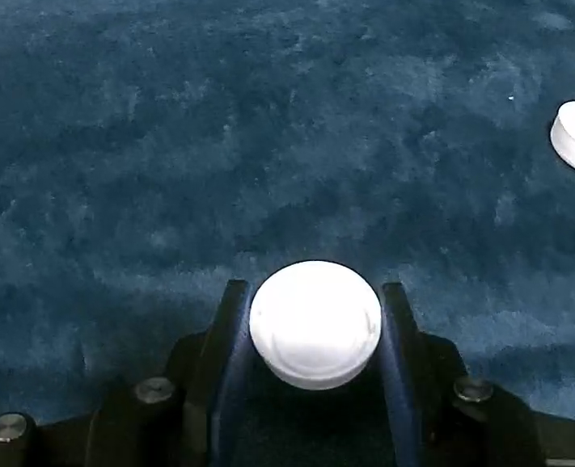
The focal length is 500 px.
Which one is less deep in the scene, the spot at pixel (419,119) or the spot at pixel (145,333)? The spot at pixel (145,333)
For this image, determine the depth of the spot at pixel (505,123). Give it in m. About 0.157 m
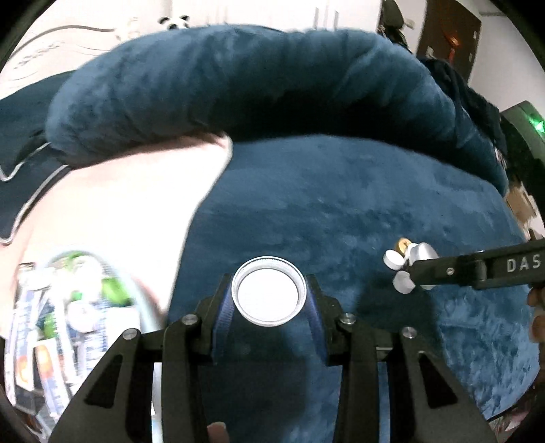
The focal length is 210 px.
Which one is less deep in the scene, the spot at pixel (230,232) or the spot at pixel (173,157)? The spot at pixel (230,232)
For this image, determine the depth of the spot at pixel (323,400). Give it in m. About 0.151 m
